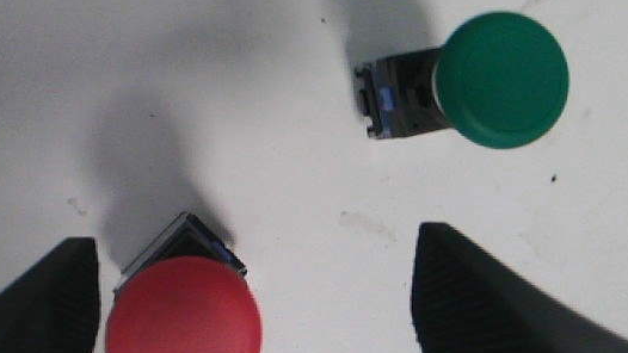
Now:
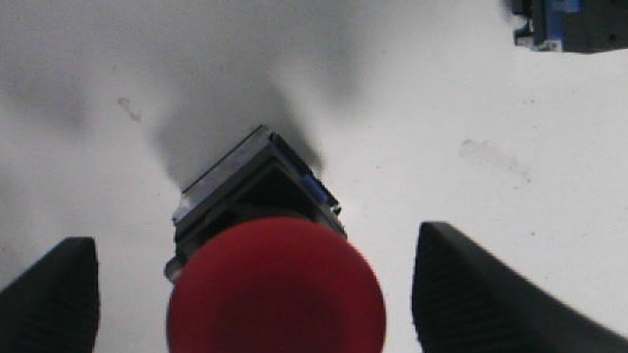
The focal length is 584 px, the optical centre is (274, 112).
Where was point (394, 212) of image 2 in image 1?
[294, 275]
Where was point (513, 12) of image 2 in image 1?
[363, 114]
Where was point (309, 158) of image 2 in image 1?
[224, 235]
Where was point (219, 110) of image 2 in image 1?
[149, 202]
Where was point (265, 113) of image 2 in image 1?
[186, 203]
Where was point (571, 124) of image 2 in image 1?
[419, 194]
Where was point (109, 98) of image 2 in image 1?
[61, 199]
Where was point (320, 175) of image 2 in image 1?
[232, 248]
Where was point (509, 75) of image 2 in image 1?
[368, 160]
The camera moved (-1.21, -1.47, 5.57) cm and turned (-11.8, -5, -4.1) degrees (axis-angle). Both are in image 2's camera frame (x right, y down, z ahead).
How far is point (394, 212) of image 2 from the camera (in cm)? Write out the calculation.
Same point in image 1: (294, 275)
Lens distortion: small
Without the rotation = (294, 275) rotated by (11.8, 5, 4.1) degrees = (337, 154)
Parallax in y = 154 - 212 = -58 px
Pixels from centre = 154 - 112 = 42 px
Depth = (focal length * move down - pixels from centre * move ahead) / parallax = (584 * (-1.47) - 42 * 5.57) / (-58) = (-858.48 - 233.94) / (-58) = -1092.42 / (-58) = 18.8 cm
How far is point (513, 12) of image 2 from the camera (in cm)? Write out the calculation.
Same point in image 1: (363, 114)
Lens distortion: small
Without the rotation = (363, 114) rotated by (11.8, 5, 4.1) degrees = (422, 0)
Parallax in x = 422 - 513 = -91 px
Pixels from centre = 422 - 274 = 148 px
Depth = (focal length * move right - pixels from centre * move ahead) / parallax = (584 * (-1.21) - 148 * 5.57) / (-91) = (-706.64 - 824.36) / (-91) = -1531 / (-91) = 16.8 cm
